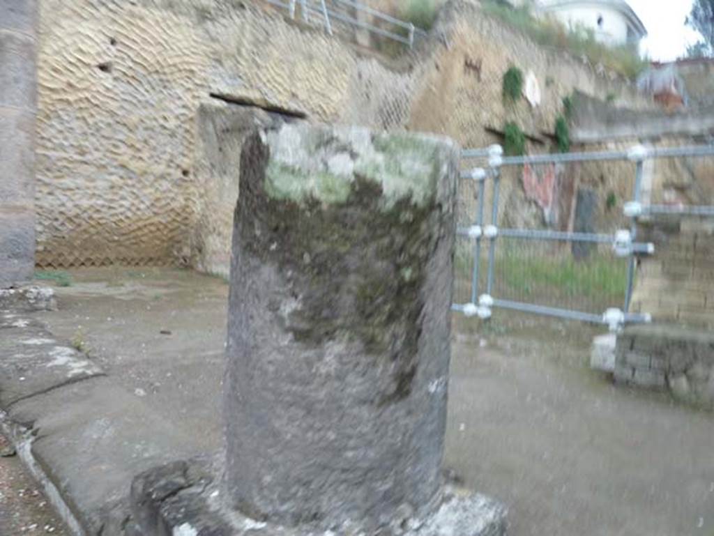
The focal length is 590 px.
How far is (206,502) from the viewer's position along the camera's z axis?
1262mm

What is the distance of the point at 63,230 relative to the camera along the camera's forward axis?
5.77 meters

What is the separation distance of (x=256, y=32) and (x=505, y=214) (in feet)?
18.8

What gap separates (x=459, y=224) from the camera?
24.9 ft

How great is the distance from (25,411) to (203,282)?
387 centimetres

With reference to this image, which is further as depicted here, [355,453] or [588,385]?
[588,385]

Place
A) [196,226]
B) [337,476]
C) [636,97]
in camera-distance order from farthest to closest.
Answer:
[636,97] > [196,226] > [337,476]

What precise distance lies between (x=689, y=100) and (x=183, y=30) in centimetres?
998

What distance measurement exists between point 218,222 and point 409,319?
19.7 ft

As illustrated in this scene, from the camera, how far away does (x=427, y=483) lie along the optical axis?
127 cm

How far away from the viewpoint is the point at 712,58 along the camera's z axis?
1544 centimetres

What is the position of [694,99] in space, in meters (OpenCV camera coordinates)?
(6.34, -3.17, 11.12)

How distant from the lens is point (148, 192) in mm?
6348

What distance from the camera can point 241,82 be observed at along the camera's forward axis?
7.09 metres

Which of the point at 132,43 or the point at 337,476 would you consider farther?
the point at 132,43

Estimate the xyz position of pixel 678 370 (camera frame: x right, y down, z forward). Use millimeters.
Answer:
(1562, 498, 2869)

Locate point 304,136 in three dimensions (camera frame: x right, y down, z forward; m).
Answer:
(-0.10, -0.25, 1.12)

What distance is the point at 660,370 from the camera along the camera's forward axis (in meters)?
2.93

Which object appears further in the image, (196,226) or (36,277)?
(196,226)

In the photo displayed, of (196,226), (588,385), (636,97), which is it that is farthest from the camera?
(636,97)

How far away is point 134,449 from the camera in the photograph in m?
1.86

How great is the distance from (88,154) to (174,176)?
94cm

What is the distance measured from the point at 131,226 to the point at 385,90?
4597 millimetres
